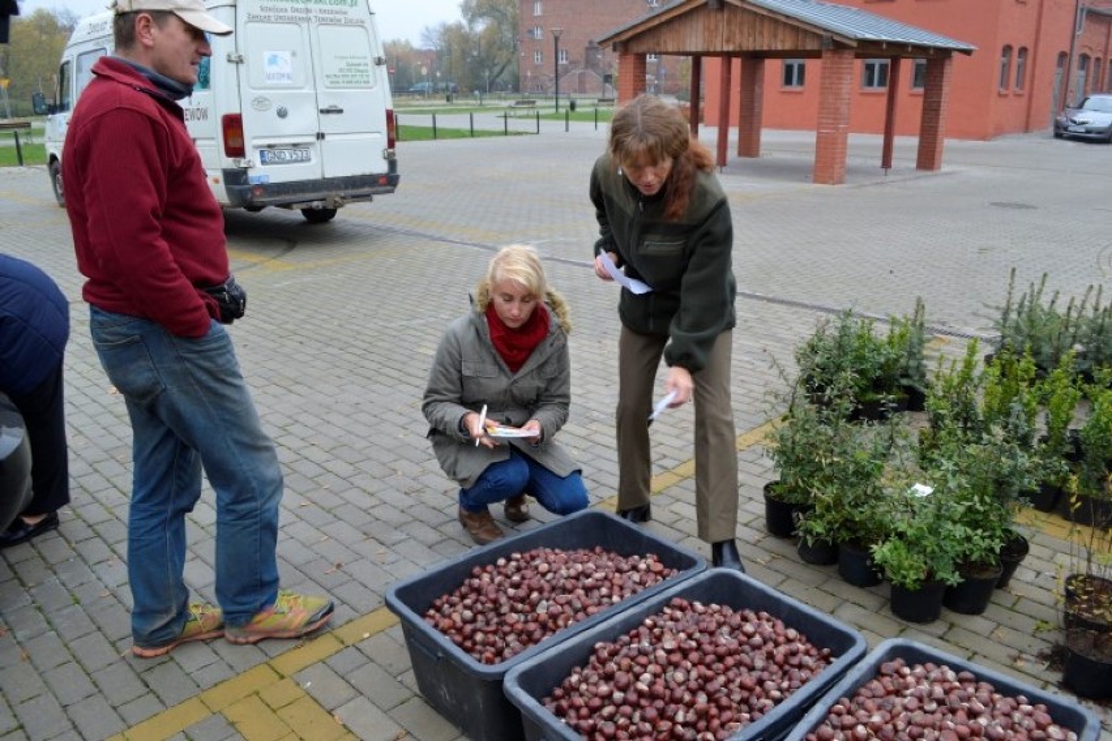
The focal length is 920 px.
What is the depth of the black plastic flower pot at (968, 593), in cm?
345.5
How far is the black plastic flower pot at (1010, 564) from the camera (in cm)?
362.5
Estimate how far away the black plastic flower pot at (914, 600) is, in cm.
340.0
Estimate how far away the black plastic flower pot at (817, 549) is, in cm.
382.0
